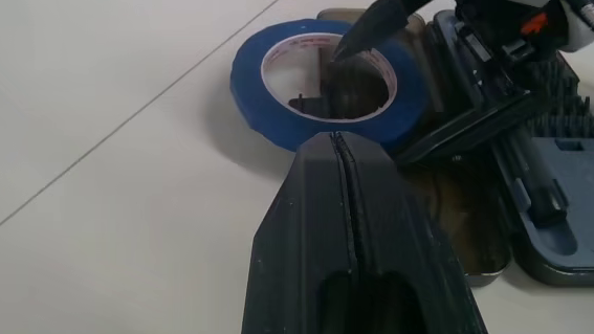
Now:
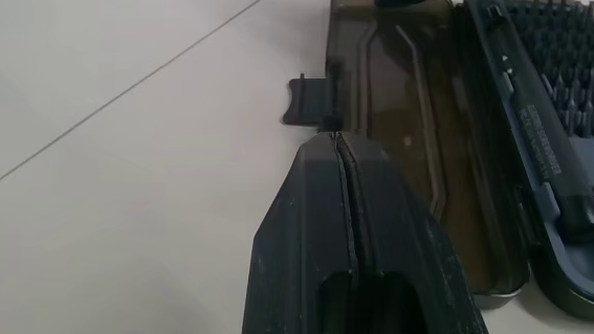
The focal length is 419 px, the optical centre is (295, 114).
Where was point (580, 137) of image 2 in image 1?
[541, 137]
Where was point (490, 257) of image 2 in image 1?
[477, 243]
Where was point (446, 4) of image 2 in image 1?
[419, 22]
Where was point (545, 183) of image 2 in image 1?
[517, 179]
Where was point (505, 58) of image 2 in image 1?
[475, 71]
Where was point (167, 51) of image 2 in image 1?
[173, 78]
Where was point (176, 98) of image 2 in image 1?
[189, 123]
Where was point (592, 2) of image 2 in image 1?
hidden
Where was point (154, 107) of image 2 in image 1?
[170, 132]
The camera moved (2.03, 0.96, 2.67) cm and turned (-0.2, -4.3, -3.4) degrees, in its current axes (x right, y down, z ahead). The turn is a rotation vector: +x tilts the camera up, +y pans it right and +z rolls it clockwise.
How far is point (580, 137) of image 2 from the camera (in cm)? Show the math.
In image 1: (541, 137)
Lens distortion: small
Corrected for the turn = (541, 137) rotated by (0.2, 4.3, 3.4) degrees = (583, 153)
Disparity in y = 153 - 137 = 16 px
Pixels from centre = 153 - 114 = 39 px
Depth = (focal length · move down - pixels from centre · move ahead) / disparity = (419 · 0.96 - 39 · 2.67) / 16 = (402.24 - 104.13) / 16 = 298.11 / 16 = 18.6 cm
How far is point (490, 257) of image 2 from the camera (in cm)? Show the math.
In image 1: (477, 243)
Lens distortion: small
Corrected for the turn = (477, 243) rotated by (0.2, 4.3, 3.4) degrees = (507, 258)
Disparity in x = 507 - 490 = 17 px
Pixels from centre = 507 - 295 = 212 px
Depth = (focal length · move right - pixels from centre · move ahead) / disparity = (419 · 2.03 - 212 · 2.67) / 17 = (850.57 - 566.04) / 17 = 284.53 / 17 = 16.7 cm
